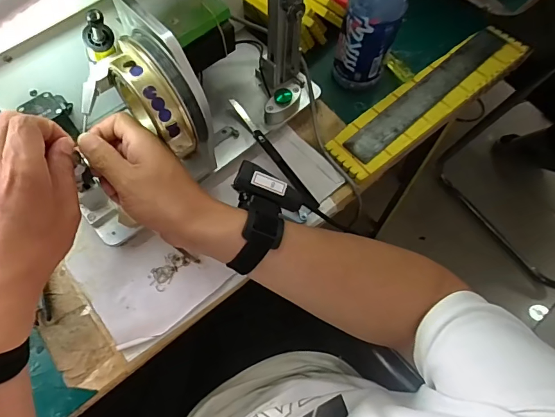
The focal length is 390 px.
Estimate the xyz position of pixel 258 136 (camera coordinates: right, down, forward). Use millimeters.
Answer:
(-25, -93, 502)

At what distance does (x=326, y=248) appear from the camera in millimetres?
366

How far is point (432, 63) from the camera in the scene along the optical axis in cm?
57.9

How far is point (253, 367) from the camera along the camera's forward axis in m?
0.512

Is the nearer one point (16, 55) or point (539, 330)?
point (16, 55)

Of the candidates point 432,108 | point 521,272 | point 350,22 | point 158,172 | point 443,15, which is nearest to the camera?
point 158,172

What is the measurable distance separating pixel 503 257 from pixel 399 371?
78.5 cm

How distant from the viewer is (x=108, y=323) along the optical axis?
1.369ft

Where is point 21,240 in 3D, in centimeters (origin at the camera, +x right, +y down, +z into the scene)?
(-18.9, 2.4, 27.4)

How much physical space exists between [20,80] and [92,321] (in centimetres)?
27.6

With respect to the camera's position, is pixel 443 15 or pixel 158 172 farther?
pixel 443 15

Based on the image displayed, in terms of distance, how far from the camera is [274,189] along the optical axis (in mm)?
378

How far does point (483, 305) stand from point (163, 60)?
0.347 m

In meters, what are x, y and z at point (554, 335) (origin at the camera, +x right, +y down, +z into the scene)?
(0.754, 0.344, 1.151)

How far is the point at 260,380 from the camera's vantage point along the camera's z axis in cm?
49.8

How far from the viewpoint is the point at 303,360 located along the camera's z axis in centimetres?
52.9

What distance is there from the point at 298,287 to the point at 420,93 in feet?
1.077

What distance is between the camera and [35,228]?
280 millimetres

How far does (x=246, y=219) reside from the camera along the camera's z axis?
0.345 m

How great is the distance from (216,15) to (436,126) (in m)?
0.324

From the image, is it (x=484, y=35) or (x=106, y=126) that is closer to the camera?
(x=106, y=126)

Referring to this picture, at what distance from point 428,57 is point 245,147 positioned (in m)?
0.313

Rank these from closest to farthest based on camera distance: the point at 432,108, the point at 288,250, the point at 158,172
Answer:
the point at 158,172 < the point at 288,250 < the point at 432,108
